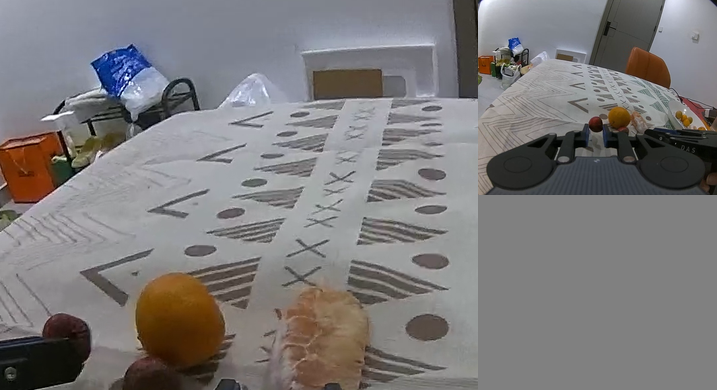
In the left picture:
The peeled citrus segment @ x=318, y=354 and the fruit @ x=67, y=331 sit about 10.8 cm from each other.
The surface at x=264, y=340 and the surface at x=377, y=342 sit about 5.0 cm from each other.
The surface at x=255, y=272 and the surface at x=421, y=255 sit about 8.5 cm from each other.
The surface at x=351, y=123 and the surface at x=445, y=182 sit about 14.4 cm from each other.
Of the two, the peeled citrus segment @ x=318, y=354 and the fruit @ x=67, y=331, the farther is the fruit.
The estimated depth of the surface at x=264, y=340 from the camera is 21.2 cm.
